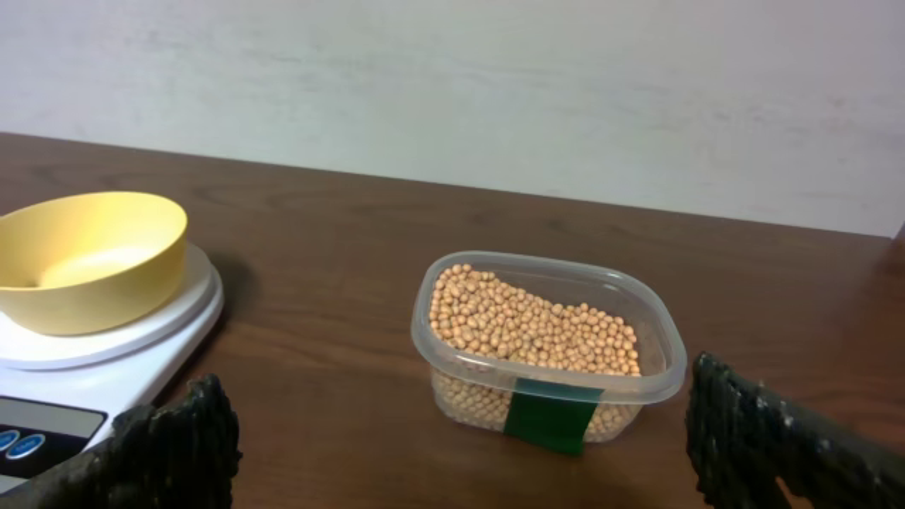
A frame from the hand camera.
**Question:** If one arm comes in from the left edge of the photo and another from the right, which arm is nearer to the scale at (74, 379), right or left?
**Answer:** left

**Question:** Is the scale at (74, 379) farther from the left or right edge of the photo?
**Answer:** right

